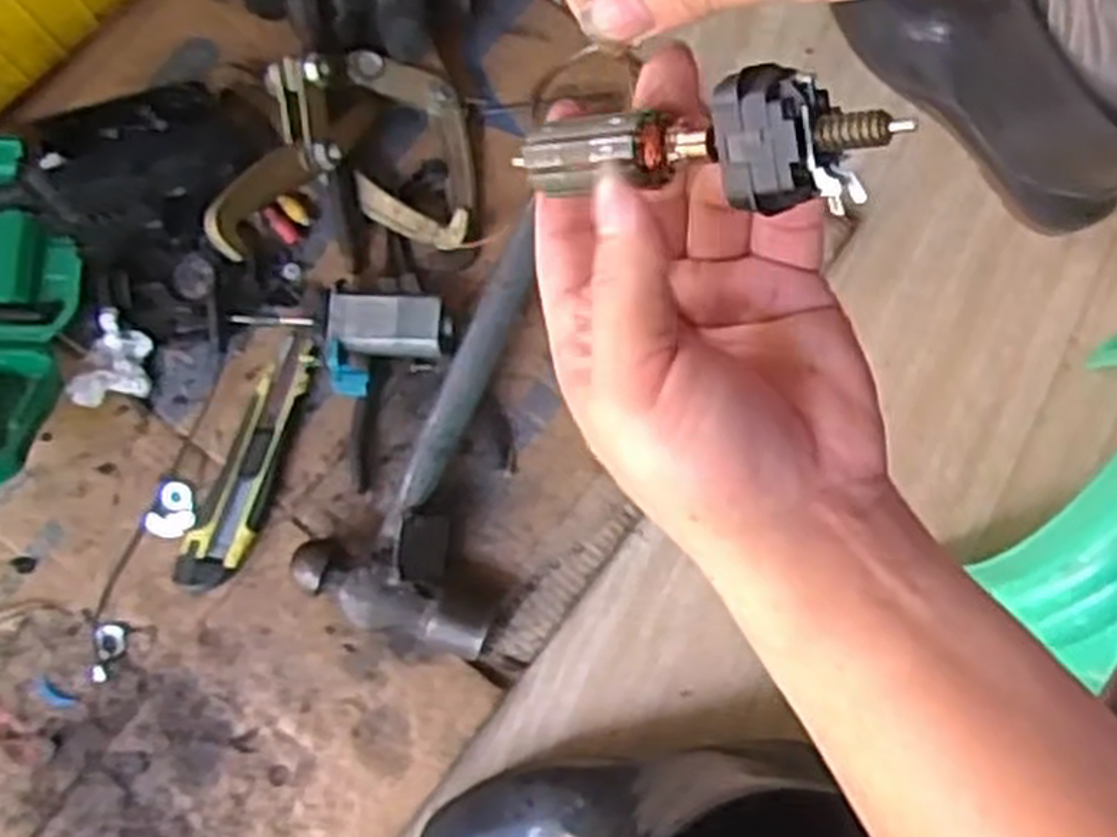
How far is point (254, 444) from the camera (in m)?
0.664
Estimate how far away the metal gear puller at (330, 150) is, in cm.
65.7
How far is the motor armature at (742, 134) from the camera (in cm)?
29.3
